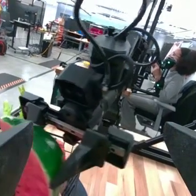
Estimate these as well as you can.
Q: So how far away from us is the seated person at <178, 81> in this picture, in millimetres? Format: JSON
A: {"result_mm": 1806}
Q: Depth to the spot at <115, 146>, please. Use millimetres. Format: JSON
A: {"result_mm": 260}
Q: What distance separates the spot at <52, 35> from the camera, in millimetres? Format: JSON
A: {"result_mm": 5259}
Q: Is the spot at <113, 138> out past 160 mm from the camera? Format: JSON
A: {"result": true}
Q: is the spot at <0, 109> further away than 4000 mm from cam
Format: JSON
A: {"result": false}
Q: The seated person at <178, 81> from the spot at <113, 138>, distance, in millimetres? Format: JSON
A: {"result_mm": 1743}
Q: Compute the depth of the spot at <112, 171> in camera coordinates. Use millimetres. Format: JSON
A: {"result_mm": 590}
